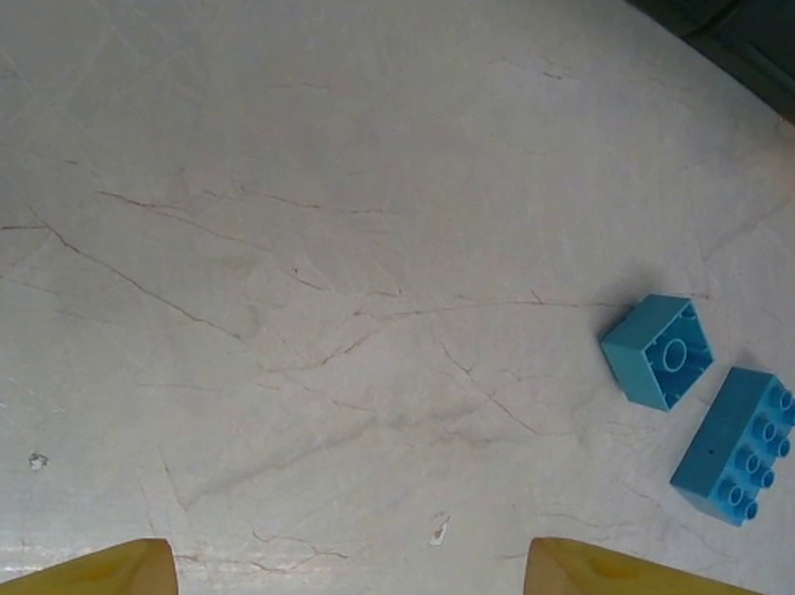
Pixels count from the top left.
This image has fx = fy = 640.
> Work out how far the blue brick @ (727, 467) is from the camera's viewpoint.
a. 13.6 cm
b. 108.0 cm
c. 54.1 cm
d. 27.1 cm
d. 27.1 cm
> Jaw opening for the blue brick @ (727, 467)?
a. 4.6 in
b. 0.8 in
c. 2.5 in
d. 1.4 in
d. 1.4 in
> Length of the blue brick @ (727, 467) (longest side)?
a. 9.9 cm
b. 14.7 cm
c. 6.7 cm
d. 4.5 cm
c. 6.7 cm
